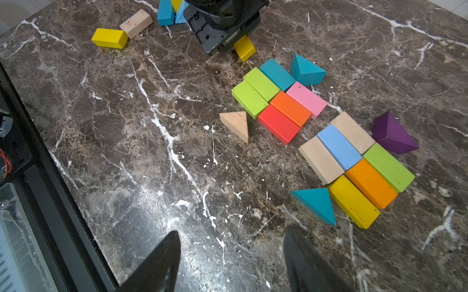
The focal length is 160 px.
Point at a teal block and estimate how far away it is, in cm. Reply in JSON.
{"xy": [307, 73], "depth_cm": 25.6}
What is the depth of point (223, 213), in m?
0.231
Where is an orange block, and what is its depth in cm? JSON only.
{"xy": [364, 177], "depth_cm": 22.0}
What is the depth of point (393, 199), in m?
0.224
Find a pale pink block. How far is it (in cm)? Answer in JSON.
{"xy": [304, 96], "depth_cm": 26.1}
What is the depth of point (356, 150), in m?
0.231
